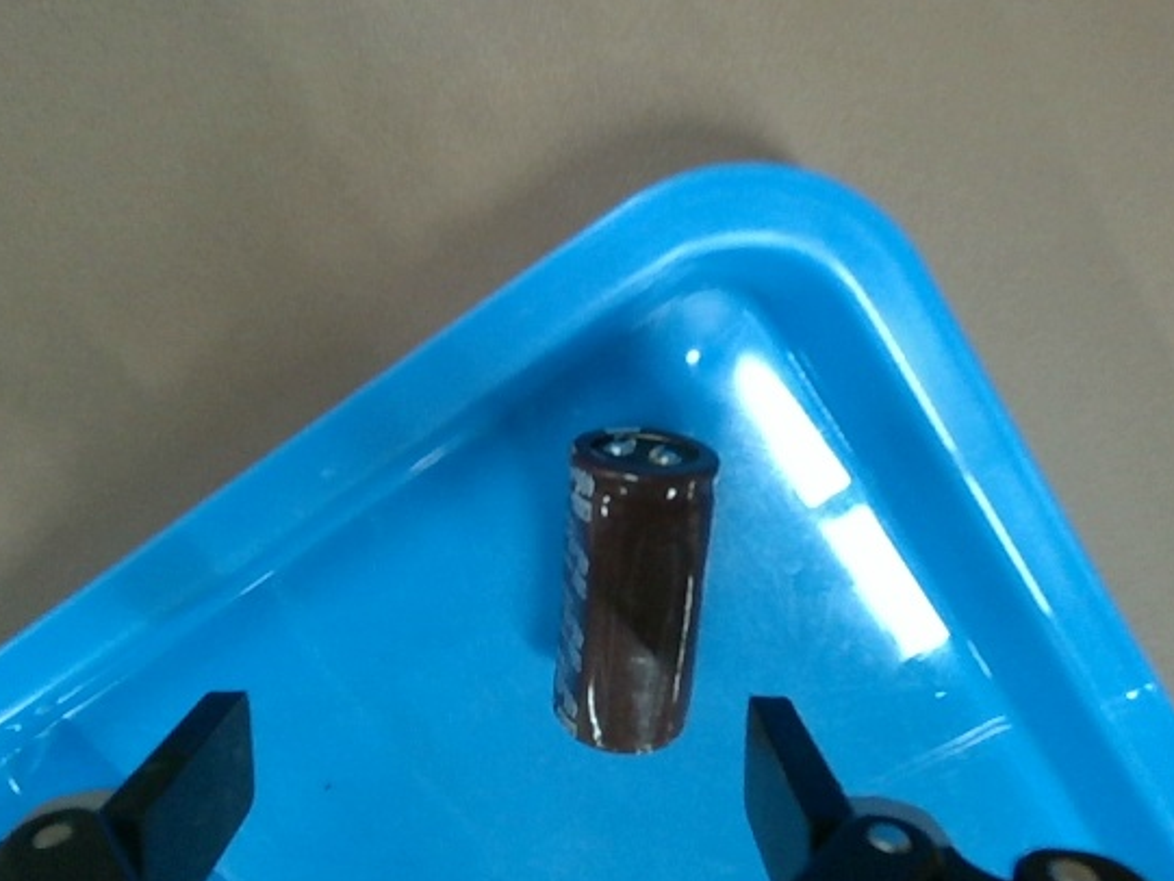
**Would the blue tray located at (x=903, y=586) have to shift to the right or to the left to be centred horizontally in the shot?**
Left.

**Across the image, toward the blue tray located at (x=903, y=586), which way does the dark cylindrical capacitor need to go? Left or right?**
Right.

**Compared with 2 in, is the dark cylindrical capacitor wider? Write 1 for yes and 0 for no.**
0

